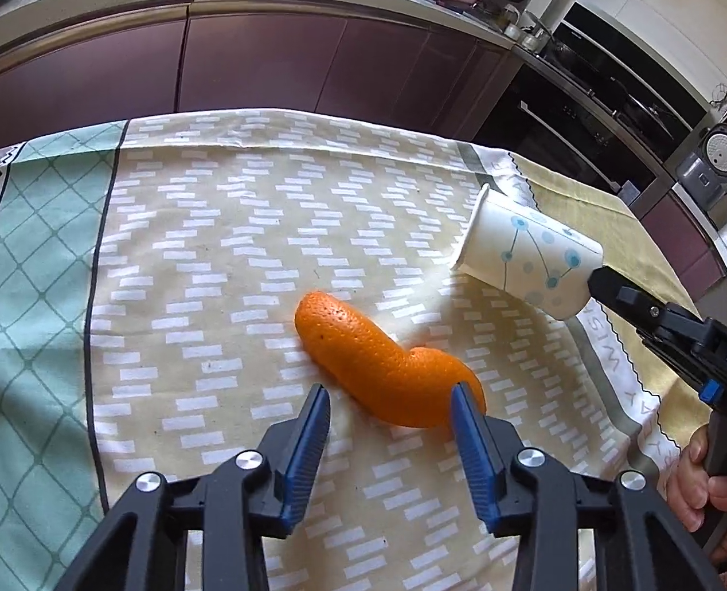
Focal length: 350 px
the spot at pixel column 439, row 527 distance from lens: 11 cm
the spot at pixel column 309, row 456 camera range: 9 cm
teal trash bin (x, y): not visible
